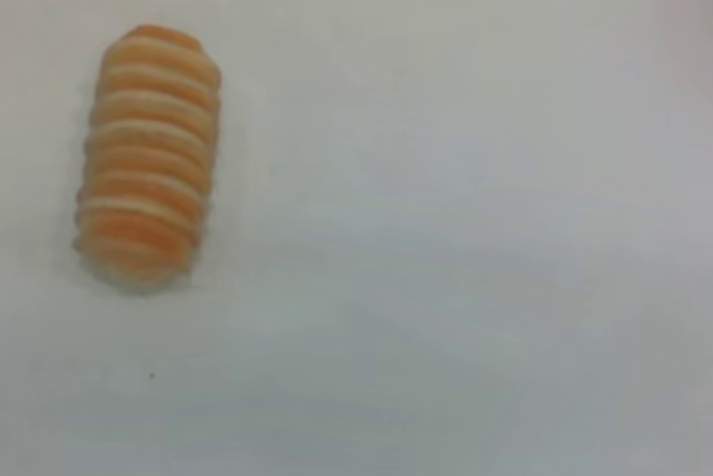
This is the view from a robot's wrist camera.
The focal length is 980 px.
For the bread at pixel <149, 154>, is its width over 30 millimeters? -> Yes.
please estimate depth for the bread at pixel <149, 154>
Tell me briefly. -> The camera sees the bread at pixel <149, 154> at a depth of 46.3 centimeters.
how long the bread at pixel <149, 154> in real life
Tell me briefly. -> From one end to the other, the bread at pixel <149, 154> is roughly 13.9 centimeters.
